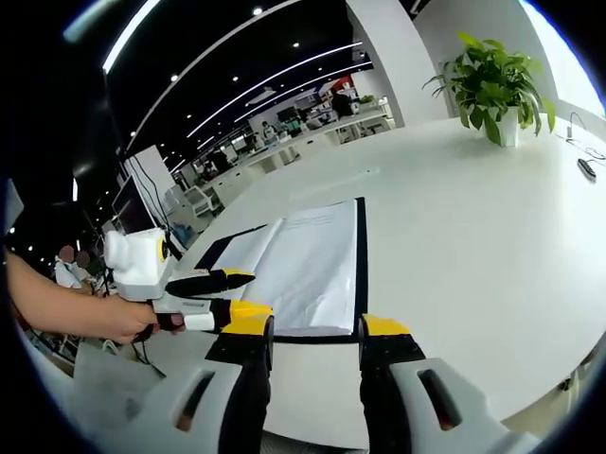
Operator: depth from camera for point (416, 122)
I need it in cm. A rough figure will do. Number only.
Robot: 214
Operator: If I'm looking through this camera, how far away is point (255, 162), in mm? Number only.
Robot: 2614
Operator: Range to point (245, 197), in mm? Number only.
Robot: 937
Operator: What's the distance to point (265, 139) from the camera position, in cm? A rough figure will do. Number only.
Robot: 529
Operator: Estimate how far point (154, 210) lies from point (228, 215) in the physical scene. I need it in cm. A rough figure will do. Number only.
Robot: 33
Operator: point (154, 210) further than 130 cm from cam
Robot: no
